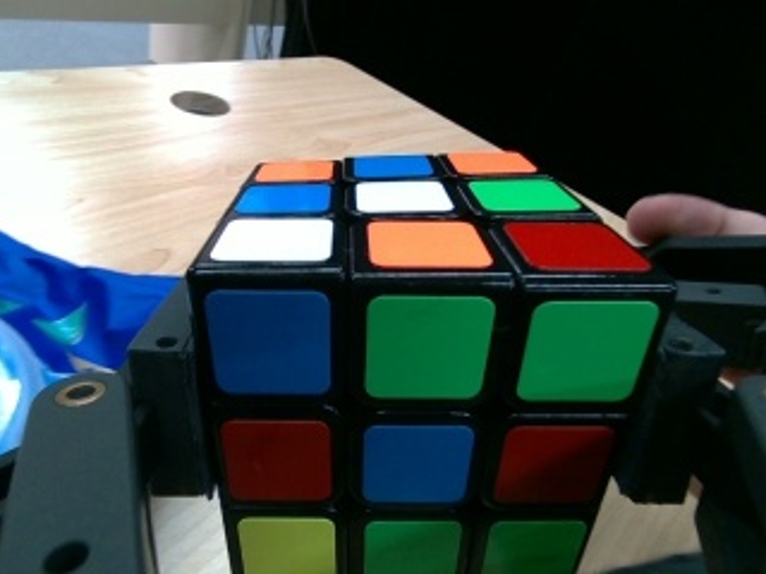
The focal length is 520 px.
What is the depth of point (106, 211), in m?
0.295
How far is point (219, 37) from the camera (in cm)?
177.3
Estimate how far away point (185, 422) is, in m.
0.073
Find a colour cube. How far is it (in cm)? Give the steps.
Position in the image: (432, 312)
Opposite edges: (200, 370), (652, 357)
Apparent size = sqrt((652 - 200)^2 + (370 - 357)^2) = 452 px
Real size ≈ 6.1 cm
Depth = focal length * real size / apparent size = 520 * 6.1 / 452 = 7.0 cm
